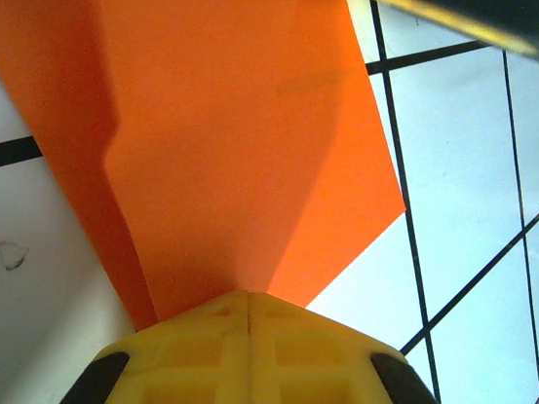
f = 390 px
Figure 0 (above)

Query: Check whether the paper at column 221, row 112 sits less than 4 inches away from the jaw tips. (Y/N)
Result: Y.
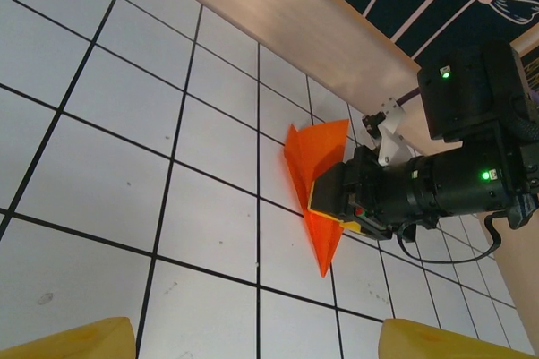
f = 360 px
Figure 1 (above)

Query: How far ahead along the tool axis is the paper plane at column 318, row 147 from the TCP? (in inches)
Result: 13.8
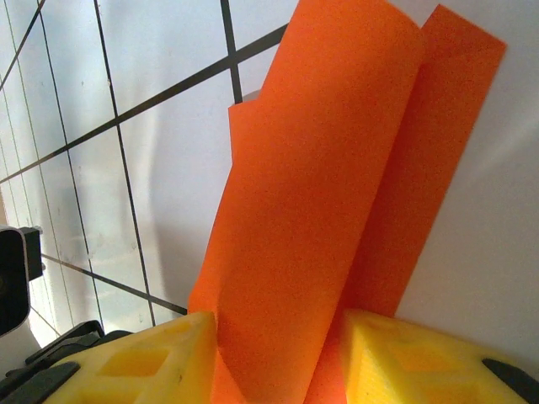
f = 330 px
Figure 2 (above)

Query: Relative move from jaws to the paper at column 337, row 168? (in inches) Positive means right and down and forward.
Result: [0.5, -1.8, 0.1]
